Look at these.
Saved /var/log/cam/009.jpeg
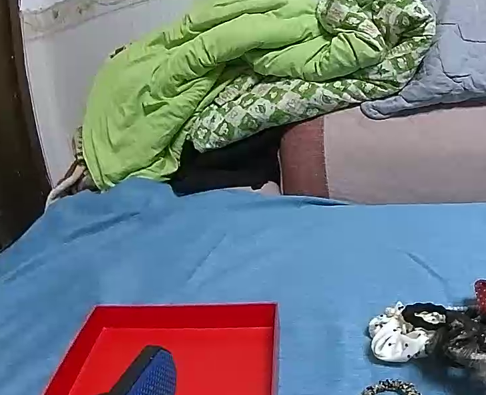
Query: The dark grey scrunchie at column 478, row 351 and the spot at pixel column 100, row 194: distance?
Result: Looks like 81.2 centimeters.
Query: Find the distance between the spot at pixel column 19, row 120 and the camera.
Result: Roughly 117.1 centimeters from the viewpoint.
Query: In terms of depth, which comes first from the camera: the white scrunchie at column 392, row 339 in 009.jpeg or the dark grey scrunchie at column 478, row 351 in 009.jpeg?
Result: Looks like the dark grey scrunchie.
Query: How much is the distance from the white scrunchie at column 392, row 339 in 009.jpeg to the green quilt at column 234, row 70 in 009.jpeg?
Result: I get 68.5 centimeters.
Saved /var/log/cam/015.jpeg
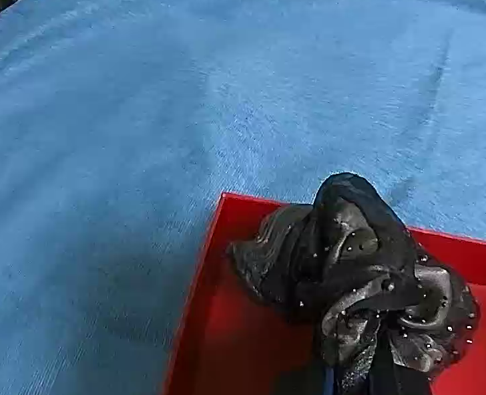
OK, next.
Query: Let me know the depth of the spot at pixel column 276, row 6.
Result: Maybe 33.9 centimeters.
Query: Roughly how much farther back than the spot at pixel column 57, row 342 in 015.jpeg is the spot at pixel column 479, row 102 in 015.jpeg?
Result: 9.4 centimeters.
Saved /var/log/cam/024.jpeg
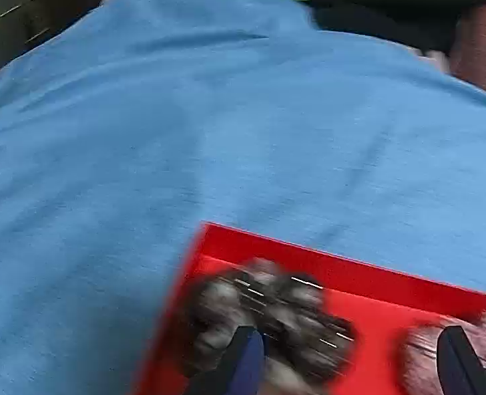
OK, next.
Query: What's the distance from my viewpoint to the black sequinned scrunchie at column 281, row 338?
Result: Somewhere near 20.1 centimeters.
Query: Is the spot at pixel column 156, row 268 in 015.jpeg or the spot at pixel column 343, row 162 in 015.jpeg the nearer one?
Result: That would be the spot at pixel column 156, row 268 in 015.jpeg.
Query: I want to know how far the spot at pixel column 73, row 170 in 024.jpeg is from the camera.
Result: The camera is 34.4 centimeters from the spot at pixel column 73, row 170 in 024.jpeg.
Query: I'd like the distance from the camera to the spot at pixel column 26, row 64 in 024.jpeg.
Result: Estimated at 46.5 centimeters.
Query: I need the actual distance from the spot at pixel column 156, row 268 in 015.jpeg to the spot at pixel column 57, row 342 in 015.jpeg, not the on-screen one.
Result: Around 6.1 centimeters.
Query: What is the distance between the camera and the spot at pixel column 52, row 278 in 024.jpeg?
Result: Roughly 27.0 centimeters.
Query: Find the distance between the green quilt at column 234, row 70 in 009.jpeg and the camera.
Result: The camera is 88.1 centimeters from the green quilt at column 234, row 70 in 009.jpeg.
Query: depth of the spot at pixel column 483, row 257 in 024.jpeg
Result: Looks like 29.6 centimeters.
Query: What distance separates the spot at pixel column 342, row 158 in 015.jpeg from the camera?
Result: That's 23.0 centimeters.
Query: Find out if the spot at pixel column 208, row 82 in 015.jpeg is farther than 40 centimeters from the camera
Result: No
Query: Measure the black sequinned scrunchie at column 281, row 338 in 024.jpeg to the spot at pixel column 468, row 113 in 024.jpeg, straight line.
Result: Straight line: 40.9 centimeters.
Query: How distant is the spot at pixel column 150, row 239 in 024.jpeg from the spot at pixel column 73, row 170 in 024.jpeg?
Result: Approximately 11.2 centimeters.
